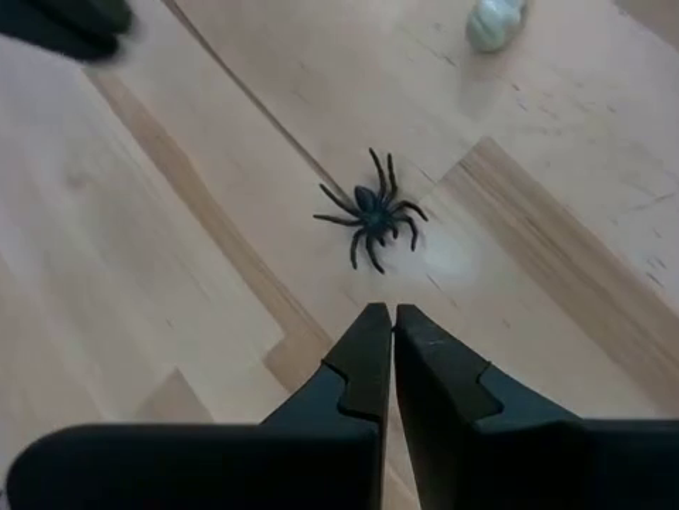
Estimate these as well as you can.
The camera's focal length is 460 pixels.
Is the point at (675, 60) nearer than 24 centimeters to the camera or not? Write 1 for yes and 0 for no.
1
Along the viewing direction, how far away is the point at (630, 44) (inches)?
4.4 inches.
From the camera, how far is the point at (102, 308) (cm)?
18.3 centimeters.
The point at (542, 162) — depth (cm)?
11.9 centimeters.
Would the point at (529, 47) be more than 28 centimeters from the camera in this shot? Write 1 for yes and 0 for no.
0
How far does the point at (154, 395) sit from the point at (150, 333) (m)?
0.023 meters.
